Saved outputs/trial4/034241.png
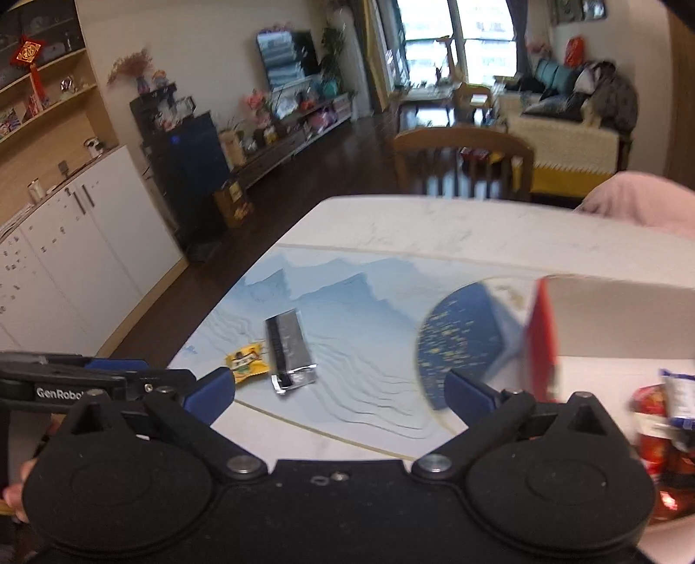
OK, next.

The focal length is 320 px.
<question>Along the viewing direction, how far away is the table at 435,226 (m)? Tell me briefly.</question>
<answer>0.5 meters, roughly.</answer>
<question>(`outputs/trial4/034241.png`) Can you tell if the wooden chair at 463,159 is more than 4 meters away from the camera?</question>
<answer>no</answer>
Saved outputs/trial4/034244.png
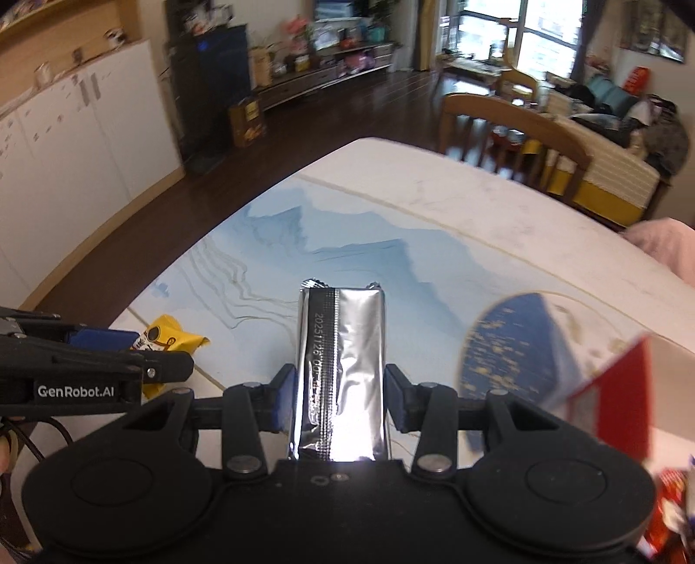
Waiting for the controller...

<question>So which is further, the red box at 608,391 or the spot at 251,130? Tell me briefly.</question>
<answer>the spot at 251,130</answer>
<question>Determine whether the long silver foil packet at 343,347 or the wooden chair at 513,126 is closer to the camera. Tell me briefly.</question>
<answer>Closer: the long silver foil packet</answer>
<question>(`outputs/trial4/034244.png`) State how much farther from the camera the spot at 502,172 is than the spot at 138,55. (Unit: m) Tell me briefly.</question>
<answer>Around 0.8 meters deeper.</answer>
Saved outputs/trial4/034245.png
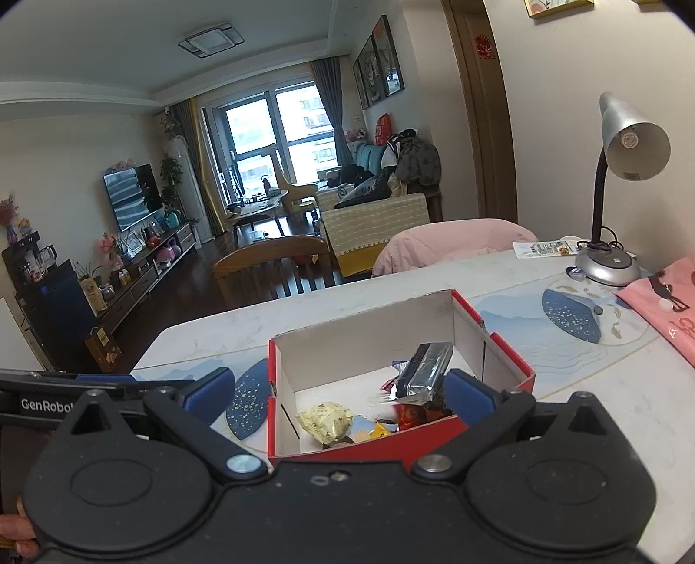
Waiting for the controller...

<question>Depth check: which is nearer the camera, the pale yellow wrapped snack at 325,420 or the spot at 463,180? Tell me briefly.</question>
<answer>That's the pale yellow wrapped snack at 325,420.</answer>
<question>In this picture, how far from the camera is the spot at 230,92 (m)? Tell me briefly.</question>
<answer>4.1 meters from the camera.</answer>
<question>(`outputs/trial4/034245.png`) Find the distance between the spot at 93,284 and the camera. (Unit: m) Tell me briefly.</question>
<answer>Depth: 2.1 meters.</answer>
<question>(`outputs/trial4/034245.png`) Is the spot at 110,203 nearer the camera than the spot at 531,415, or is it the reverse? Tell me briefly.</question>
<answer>The spot at 531,415 sits closer.</answer>
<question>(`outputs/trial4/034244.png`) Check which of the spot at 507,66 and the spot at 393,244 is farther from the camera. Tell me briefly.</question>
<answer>The spot at 507,66 is deeper.</answer>
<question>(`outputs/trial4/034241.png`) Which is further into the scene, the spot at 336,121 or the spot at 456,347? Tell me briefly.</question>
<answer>The spot at 336,121 is further.</answer>
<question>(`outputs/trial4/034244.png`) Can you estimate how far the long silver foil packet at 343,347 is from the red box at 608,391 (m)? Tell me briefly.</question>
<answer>I get 0.2 meters.</answer>
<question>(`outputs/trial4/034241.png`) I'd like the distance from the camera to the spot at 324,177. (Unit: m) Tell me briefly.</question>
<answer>It's about 2.7 meters away.</answer>
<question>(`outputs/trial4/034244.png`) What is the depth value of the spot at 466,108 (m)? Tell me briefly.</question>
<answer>Its depth is about 0.7 meters.</answer>
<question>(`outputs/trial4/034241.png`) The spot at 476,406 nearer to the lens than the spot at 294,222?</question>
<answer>yes</answer>
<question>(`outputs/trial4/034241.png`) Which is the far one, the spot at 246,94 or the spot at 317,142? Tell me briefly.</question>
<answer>That's the spot at 317,142.</answer>
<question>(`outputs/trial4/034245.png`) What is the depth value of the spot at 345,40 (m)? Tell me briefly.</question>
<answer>Approximately 3.0 meters.</answer>
